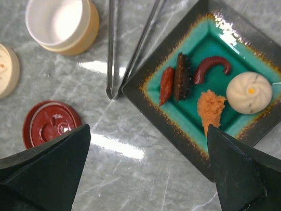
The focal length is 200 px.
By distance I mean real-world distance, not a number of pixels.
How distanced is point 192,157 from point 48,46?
0.295m

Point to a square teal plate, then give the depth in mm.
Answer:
[275, 65], 276 mm

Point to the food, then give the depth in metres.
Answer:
(211, 108), 0.276 metres

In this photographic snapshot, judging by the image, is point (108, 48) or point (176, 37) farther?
point (108, 48)

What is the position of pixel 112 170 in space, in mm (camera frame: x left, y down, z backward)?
(48, 113, -362)

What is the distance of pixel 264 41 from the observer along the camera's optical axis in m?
0.278

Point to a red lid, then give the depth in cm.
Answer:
(49,124), 39.6 cm

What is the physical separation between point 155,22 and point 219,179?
0.987 ft

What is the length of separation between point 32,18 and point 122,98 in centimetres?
20.8

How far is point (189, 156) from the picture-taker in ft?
0.996

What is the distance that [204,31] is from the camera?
1.024 feet

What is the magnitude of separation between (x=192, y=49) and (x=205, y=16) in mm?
53

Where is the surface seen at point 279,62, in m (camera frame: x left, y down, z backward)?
(-0.196, -0.061, -0.272)

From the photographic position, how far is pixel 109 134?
1.203 feet

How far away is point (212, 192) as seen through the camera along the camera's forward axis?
313 mm

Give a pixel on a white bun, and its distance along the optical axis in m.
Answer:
[249,91], 0.261 m

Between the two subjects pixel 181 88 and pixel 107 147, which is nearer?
pixel 181 88

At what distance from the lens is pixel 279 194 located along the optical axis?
0.059 metres

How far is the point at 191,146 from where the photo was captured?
306 millimetres

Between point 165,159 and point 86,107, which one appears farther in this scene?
point 86,107

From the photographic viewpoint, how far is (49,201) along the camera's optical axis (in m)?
0.097
